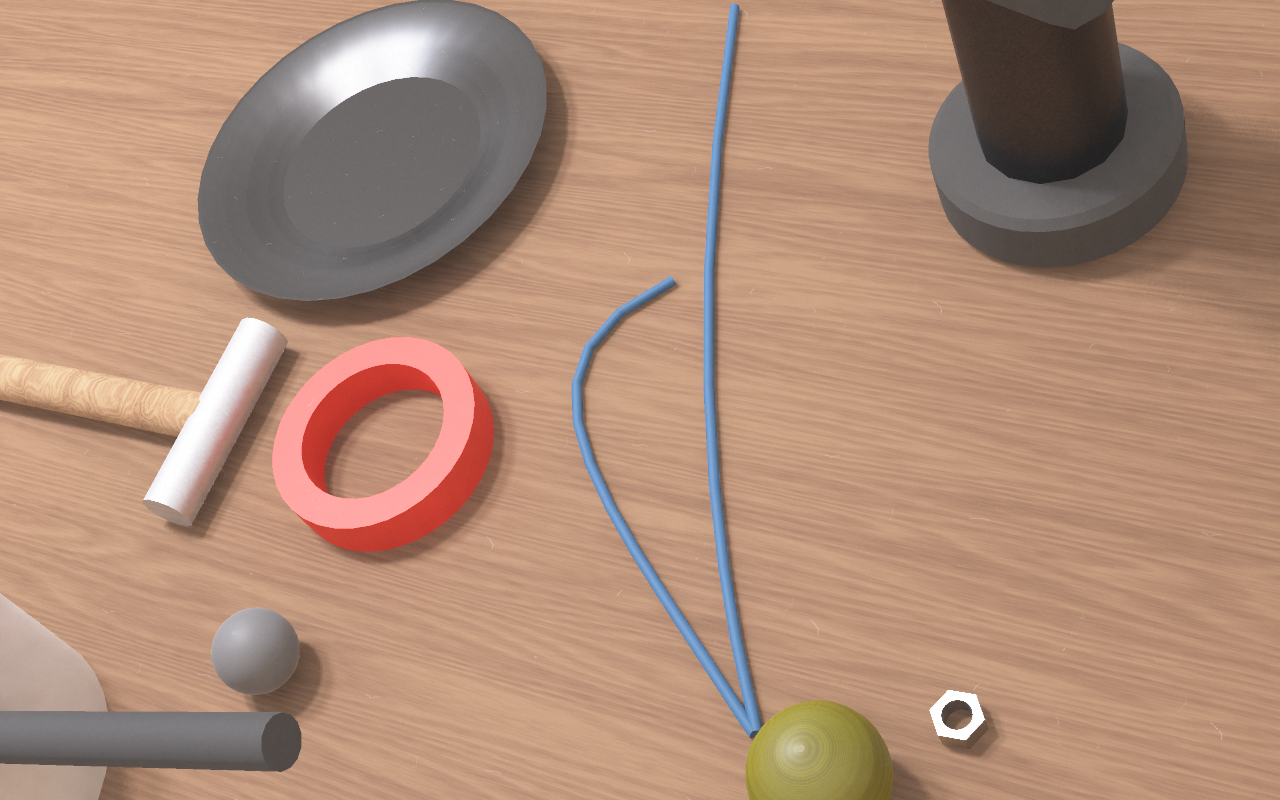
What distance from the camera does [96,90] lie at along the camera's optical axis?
1.091 meters

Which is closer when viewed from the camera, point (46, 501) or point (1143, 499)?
point (1143, 499)

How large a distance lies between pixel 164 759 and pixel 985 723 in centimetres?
32.0

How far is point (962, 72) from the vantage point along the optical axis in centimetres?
74.4

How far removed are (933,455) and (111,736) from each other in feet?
1.187

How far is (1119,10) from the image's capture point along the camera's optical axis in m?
0.852

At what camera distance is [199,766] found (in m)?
0.660

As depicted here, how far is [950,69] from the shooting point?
34.16 inches

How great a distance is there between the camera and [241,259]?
939 mm

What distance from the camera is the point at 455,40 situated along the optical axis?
984 millimetres

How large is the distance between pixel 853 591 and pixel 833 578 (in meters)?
0.011

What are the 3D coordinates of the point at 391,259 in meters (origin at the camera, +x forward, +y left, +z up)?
(0.908, 0.131, 0.074)

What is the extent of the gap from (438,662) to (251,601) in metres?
0.113

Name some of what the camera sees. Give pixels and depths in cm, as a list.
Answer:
- plate (372,150): 97.0 cm

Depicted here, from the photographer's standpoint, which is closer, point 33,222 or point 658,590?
point 658,590

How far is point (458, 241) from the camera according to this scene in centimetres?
88.9

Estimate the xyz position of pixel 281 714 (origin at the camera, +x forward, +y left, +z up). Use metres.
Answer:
(0.647, 0.135, -0.118)

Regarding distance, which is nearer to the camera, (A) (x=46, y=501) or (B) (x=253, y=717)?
(B) (x=253, y=717)
